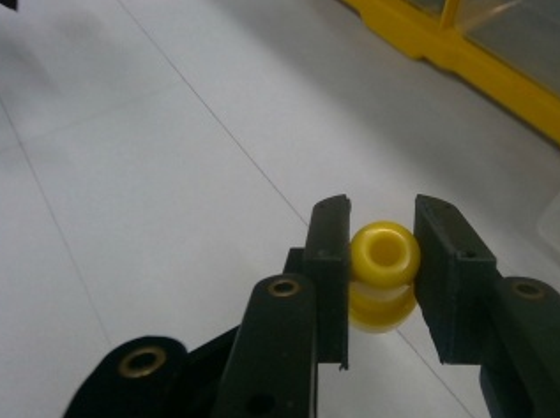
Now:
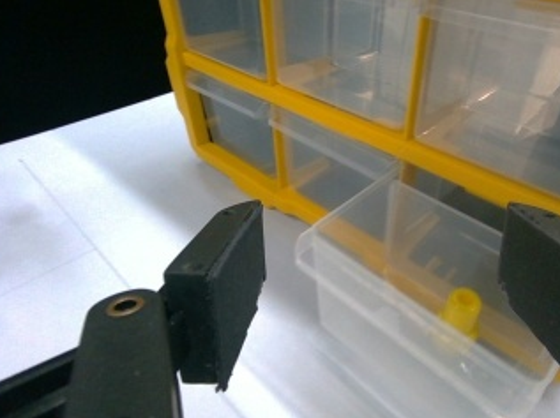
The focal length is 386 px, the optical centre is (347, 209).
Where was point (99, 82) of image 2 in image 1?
out of view
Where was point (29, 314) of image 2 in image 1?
[108, 155]
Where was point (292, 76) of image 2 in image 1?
out of view
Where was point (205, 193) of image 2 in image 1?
[323, 27]
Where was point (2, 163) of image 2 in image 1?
out of view
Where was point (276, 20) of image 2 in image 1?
out of view
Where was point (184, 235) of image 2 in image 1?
[302, 79]
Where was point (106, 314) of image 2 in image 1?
on the gripper
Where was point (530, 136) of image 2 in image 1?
out of view
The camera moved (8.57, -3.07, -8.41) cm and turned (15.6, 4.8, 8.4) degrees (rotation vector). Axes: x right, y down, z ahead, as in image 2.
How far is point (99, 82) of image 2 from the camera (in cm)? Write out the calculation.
Same point in image 1: out of view, so can't triangulate
Depth ≈ 70.1 cm
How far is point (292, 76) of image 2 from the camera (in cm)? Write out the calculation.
Same point in image 1: out of view, so can't triangulate
Depth ≈ 27.0 cm
